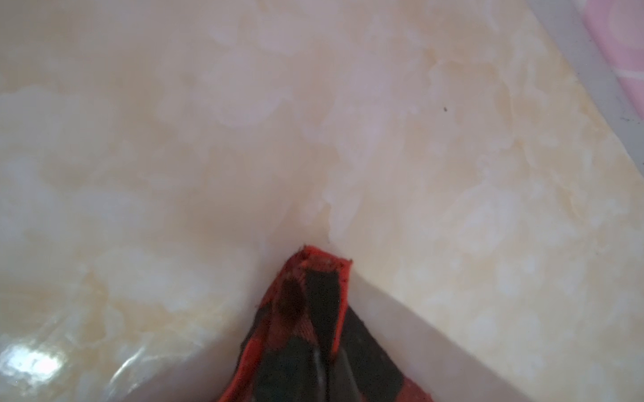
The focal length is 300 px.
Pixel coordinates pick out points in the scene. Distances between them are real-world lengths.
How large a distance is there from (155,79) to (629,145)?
210 mm

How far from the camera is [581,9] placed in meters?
0.134

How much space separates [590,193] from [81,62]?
0.686 ft

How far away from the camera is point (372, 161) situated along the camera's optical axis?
0.111m

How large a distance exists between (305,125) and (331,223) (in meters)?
0.034

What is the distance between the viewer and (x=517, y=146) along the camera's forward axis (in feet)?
0.417

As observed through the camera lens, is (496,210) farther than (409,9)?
Yes

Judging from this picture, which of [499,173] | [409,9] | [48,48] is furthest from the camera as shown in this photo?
[499,173]

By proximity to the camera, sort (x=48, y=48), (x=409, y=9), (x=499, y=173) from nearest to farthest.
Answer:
(x=48, y=48) → (x=409, y=9) → (x=499, y=173)

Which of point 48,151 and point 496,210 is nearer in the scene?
point 48,151

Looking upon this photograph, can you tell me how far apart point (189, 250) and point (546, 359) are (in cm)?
18.3

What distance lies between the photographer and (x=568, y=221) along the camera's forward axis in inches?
5.63

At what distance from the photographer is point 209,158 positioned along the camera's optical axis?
96mm

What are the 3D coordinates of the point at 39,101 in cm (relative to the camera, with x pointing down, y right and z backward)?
(-2.6, -7.7, -8.2)

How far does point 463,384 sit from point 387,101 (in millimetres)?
129

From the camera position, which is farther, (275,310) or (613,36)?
(613,36)

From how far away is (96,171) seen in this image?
89 mm

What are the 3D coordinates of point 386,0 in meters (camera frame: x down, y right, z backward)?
(-0.065, 0.022, -0.101)

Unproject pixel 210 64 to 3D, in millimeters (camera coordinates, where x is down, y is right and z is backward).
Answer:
(-39, -34, -91)

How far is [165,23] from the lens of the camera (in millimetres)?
86

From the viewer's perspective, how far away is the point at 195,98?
0.301 ft

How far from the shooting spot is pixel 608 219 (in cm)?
15.0

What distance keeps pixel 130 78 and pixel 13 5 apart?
3.0 cm
